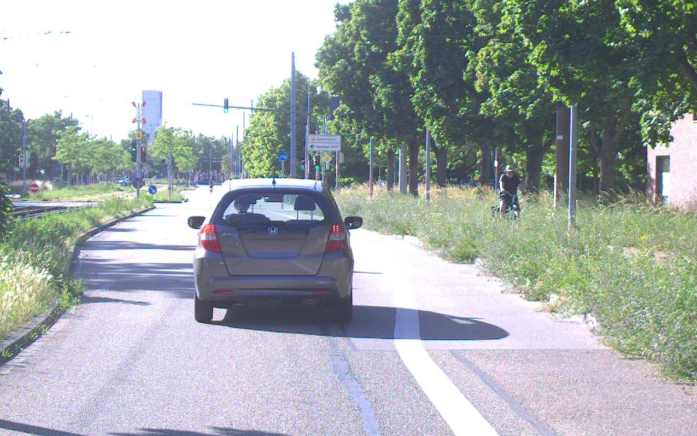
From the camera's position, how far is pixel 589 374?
573 inches

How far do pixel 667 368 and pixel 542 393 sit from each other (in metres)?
1.76

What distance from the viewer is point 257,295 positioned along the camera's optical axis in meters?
18.5

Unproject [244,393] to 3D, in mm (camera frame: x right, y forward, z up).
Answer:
(-722, 13025, -1210)

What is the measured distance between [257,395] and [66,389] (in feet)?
4.57

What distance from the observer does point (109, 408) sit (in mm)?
12087

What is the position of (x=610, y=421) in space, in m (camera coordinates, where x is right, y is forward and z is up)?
(1.66, 11.86, -1.27)

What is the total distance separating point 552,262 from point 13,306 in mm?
9445

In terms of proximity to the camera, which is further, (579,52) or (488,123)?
(488,123)

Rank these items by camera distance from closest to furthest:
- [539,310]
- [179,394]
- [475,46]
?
[179,394] < [539,310] < [475,46]

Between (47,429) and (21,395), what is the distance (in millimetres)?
1814

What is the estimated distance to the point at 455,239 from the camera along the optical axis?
37.4 meters

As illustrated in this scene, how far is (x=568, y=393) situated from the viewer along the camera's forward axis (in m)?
13.3

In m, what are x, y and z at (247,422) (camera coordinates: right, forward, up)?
(-0.62, 11.51, -1.24)

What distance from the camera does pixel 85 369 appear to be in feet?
47.4

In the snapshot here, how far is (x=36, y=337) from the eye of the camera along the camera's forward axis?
55.0ft

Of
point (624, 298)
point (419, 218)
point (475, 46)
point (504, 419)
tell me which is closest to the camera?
point (504, 419)

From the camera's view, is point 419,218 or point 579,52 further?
point 419,218

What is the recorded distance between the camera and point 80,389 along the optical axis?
13.2 metres

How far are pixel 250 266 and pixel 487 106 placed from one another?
4163 cm

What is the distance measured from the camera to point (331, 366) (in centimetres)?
1498

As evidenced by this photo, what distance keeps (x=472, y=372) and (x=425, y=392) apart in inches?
58.1
